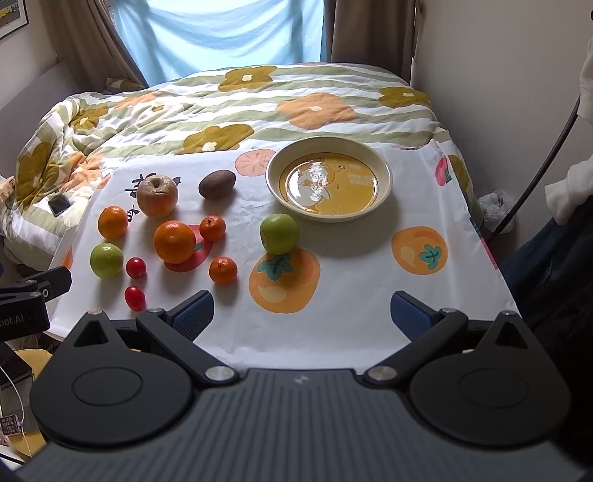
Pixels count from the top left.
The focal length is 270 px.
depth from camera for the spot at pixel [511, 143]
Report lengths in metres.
It's roughly 0.707 metres from the lens.
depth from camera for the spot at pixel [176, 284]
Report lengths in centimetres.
The depth is 35.5 centimetres.
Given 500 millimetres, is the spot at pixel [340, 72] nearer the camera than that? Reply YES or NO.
NO.
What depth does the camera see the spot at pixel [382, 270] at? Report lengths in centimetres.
Around 36.0 centimetres.
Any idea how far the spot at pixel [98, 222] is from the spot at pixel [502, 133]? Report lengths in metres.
Roughly 1.173 metres in a straight line.
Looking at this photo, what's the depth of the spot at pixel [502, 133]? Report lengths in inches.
Somewhere near 29.3 inches.
